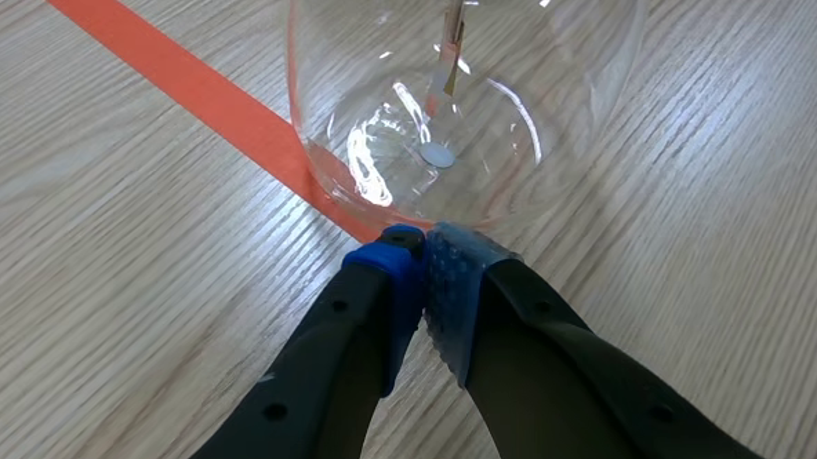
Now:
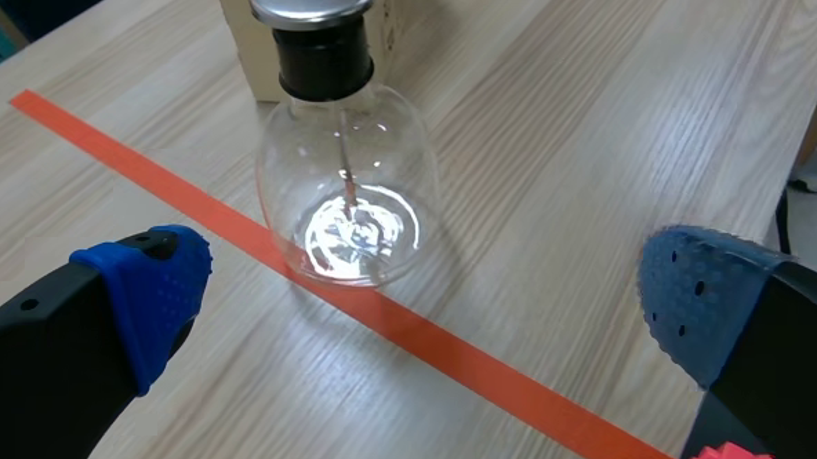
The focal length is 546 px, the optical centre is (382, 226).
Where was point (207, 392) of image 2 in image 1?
[158, 392]
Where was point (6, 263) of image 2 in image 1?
out of view
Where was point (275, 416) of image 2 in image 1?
hidden
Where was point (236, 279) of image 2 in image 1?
[222, 193]
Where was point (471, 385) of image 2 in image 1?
hidden
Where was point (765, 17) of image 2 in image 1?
out of view
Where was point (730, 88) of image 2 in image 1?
out of view
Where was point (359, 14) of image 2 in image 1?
out of view
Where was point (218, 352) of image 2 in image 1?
[183, 320]
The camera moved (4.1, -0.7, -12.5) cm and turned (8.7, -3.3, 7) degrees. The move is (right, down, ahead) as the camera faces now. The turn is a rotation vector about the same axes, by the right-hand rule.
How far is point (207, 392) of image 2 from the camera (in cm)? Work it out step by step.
Same point in image 1: (158, 392)
Lens distortion: small
Without the rotation = (158, 392) rotated by (-8.7, 3.3, -7) degrees = (209, 509)
Parallax in y = 509 - 392 = 117 px
Pixels from centre = 509 - 226 = 283 px
Depth = (focal length × move down - pixels from centre × move ahead) / parallax = (546 × (-0.7) - 283 × (-12.5)) / 117 = (-382.2 - (-3537.5)) / 117 = 3155.3 / 117 = 27.0 cm
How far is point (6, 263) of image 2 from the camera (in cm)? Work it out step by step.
Same point in image 1: out of view, so can't triangulate
Depth by eye ≈ 33.2 cm
